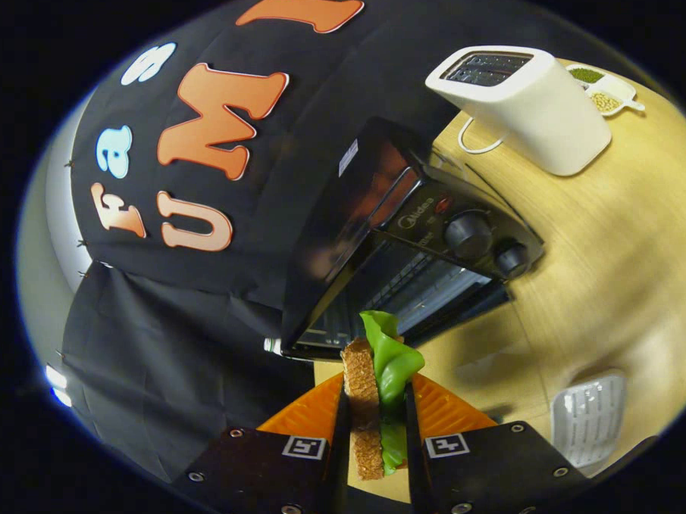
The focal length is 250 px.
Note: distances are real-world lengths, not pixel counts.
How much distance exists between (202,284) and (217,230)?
0.38 m

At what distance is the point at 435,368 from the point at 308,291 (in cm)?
20.0

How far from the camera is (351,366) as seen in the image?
0.12 metres

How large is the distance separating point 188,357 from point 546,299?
3.631ft

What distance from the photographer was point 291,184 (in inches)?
25.48

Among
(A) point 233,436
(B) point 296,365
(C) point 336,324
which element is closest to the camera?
(A) point 233,436

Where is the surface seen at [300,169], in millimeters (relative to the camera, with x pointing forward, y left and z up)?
(608, 116, 263)

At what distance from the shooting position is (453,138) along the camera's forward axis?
1.414 feet

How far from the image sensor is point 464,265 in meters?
0.19

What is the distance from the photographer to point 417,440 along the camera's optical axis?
2.46 inches

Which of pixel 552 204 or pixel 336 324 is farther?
pixel 336 324

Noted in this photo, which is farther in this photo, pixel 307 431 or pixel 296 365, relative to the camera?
pixel 296 365

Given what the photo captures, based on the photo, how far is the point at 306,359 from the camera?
0.32 m

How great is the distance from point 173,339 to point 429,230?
41.93 inches

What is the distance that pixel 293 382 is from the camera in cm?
92.9

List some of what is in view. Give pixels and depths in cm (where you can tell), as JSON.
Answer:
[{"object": "sandwich", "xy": [374, 399], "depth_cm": 10.4}, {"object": "small dish", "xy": [605, 91]}, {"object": "oven", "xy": [404, 247]}, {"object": "desk", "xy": [639, 241]}]

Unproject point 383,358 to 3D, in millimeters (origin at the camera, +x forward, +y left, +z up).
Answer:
(118, -20, -61)

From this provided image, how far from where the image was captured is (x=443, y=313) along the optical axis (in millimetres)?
284
